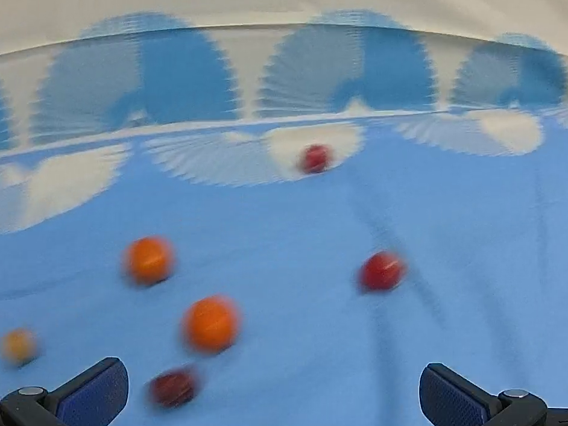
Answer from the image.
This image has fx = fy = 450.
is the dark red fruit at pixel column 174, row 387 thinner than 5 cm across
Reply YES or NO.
YES.

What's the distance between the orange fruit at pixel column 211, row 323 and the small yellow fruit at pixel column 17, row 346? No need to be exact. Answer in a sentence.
The straight-line distance between the orange fruit at pixel column 211, row 323 and the small yellow fruit at pixel column 17, row 346 is 15 cm.

